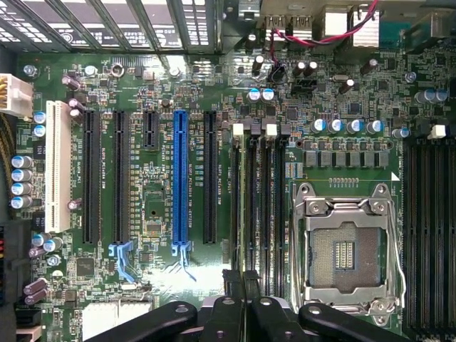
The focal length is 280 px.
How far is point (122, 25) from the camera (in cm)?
16.3
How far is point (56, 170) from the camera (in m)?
0.182
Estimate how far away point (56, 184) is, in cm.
18.2
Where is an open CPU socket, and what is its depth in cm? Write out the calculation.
Position in the image: (345, 249)
Opposite edges: (290, 253), (399, 254)
Size in pixels = sqrt((399 - 290)^2 + (254 - 253)^2) = 109 px
Actual size ≈ 7.7 cm
Depth = focal length * actual size / size in pixels = 280 * 7.7 / 109 = 19.8 cm
